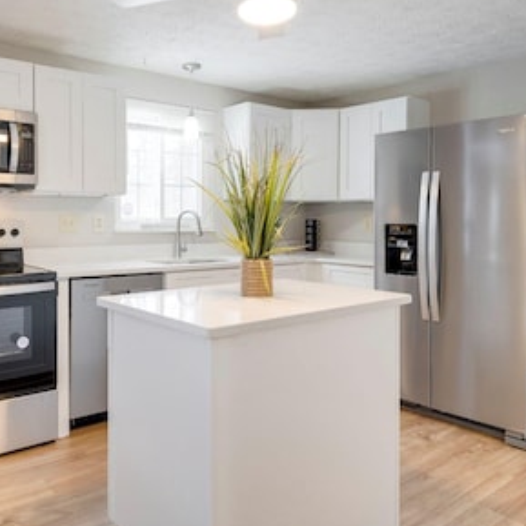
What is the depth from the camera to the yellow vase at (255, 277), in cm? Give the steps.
Edges: (257, 258), (257, 297)
Actual size parallel to the image plane ~ 14.5 cm
Size in pixels = 297 - 258 = 39 px
Focal length ~ 550 px
Depth = focal length * actual size / size in pixels = 550 * 14.5 / 39 = 204.5 cm
